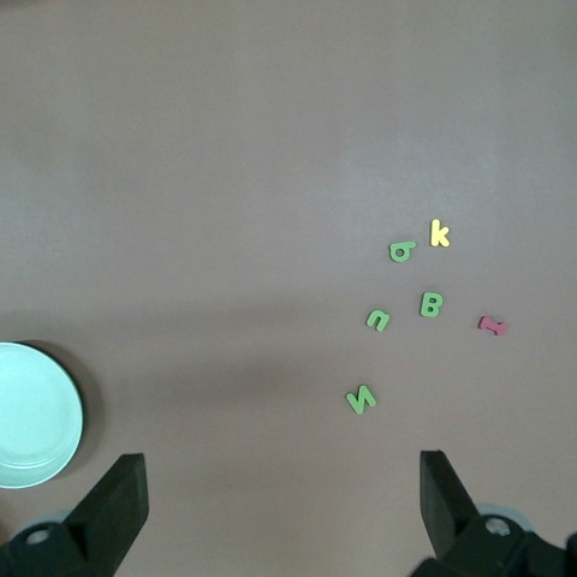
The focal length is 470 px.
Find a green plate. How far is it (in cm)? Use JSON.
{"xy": [6, 405], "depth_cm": 62.6}
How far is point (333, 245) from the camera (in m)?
0.601
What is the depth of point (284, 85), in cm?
58.3
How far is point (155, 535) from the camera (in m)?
0.649
